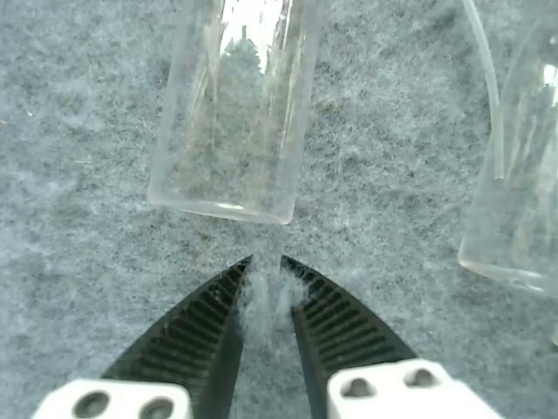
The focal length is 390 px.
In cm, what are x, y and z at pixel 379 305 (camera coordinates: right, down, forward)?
(3.4, 3.2, 13.2)

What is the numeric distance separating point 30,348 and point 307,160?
0.373ft

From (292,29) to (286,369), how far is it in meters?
0.116

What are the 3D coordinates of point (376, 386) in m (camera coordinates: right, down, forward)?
(0.018, 0.033, 0.073)

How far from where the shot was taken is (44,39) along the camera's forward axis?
0.139 metres

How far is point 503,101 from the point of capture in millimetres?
135

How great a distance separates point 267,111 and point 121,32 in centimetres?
5.8

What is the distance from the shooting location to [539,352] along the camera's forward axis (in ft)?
0.428

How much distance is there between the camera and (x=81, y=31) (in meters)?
0.139

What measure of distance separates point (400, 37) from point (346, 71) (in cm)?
2.2

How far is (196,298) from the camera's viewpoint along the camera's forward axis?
10.6cm

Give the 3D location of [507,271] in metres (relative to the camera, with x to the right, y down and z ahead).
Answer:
(0.076, 0.021, 0.132)

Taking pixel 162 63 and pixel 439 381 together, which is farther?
pixel 162 63

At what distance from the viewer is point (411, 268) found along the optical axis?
132 millimetres

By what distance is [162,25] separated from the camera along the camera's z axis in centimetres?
13.9

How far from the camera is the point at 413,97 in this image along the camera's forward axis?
13.6 centimetres

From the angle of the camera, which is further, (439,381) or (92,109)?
(92,109)

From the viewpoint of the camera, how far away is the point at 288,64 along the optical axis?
0.449 feet

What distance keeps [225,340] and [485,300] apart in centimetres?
9.0

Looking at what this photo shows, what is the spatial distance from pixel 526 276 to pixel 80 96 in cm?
16.4

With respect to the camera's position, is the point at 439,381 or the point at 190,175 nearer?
the point at 439,381
